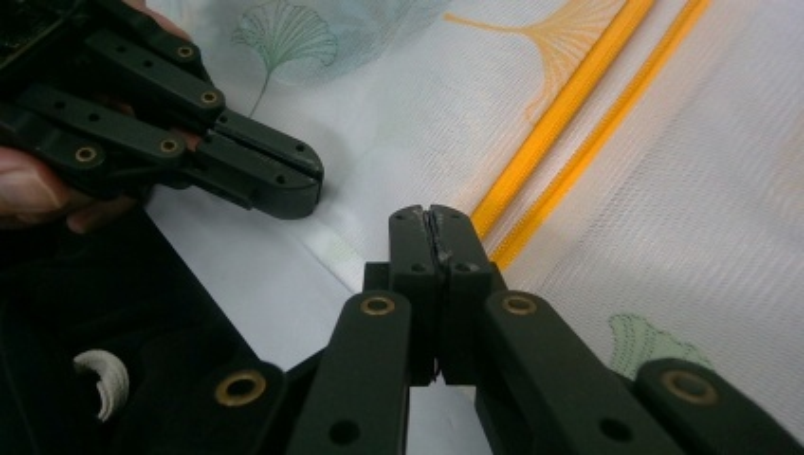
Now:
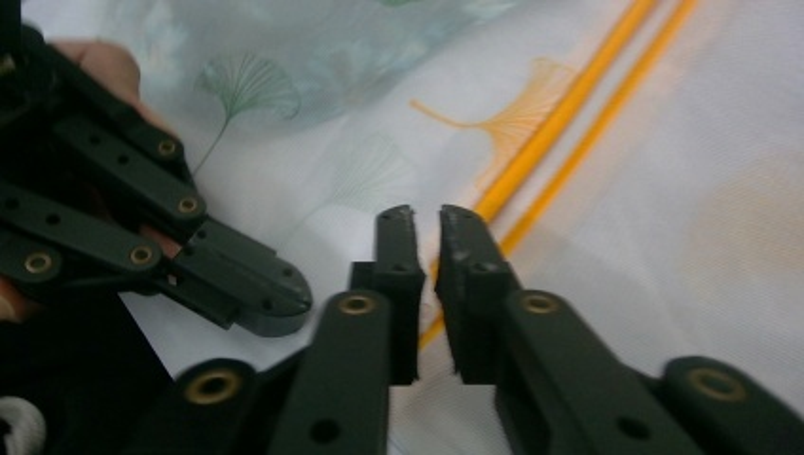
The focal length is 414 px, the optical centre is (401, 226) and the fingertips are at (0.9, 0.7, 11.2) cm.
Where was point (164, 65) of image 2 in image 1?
[197, 21]
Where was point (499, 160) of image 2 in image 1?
[550, 86]
